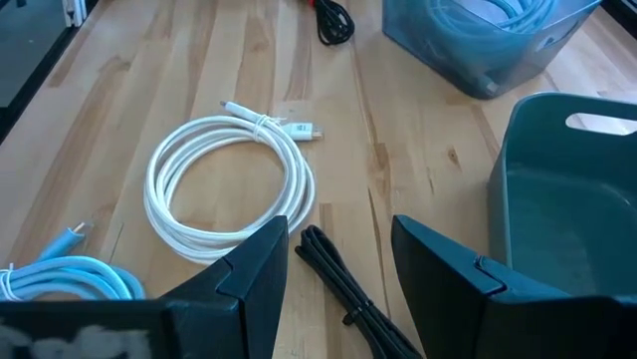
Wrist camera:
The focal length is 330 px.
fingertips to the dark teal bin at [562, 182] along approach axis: 16.3 cm
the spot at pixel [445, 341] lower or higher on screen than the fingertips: lower
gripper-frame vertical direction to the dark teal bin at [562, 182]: down
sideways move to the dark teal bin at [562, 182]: right: 20.2 cm
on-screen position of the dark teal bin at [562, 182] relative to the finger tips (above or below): above
